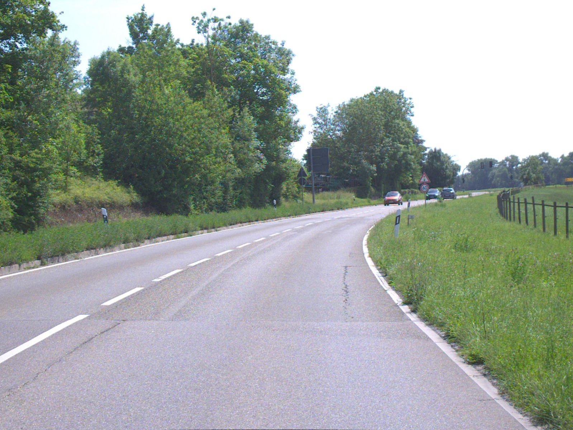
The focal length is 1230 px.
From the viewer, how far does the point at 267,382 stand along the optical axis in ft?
31.6

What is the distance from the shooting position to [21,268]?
2377cm

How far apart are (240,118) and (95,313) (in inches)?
2447

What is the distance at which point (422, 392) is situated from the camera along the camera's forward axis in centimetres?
929

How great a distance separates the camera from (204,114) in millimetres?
64146

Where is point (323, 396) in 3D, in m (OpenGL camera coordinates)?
(0.27, -1.32, -9.03)

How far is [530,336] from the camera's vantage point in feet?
34.1

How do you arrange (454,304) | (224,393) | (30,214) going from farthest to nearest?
(30,214)
(454,304)
(224,393)

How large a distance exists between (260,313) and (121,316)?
173 centimetres

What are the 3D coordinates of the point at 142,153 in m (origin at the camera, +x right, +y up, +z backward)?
(-7.16, 3.06, -60.95)

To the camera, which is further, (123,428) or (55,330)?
(55,330)

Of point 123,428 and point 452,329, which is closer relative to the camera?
point 123,428

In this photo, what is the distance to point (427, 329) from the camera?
533 inches

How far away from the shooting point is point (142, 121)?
2414 inches

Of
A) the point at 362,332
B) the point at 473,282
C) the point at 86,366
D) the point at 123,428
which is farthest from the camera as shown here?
the point at 473,282

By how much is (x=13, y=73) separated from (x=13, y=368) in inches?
1222

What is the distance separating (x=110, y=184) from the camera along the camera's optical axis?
5406 cm

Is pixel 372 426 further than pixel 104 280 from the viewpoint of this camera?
No

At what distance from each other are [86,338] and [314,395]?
12.8 feet

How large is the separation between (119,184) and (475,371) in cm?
4682

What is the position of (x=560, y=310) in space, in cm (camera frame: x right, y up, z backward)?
(296, -103, -1336)

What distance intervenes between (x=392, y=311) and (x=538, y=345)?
16.4ft

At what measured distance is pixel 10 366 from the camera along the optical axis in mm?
10412
